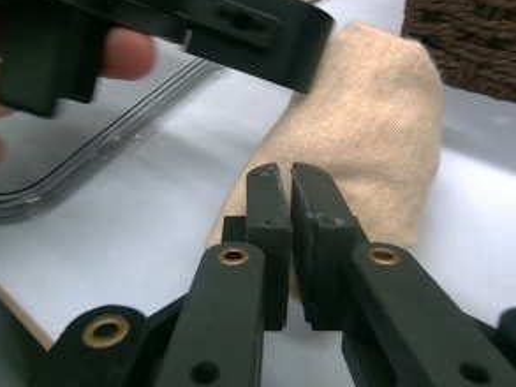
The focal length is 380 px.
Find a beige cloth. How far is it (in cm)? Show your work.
Pixel: (358, 129)
Edges: (272, 128), (428, 184)
Apparent size = √((428 − 272)² + (184 − 128)²) = 166 px
Real size ≈ 4.4 cm
Depth = focal length × real size ÷ apparent size = 380 × 4.4 ÷ 166 = 10.1 cm
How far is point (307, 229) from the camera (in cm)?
7.9
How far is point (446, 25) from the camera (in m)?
0.159
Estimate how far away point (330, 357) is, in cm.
10.5
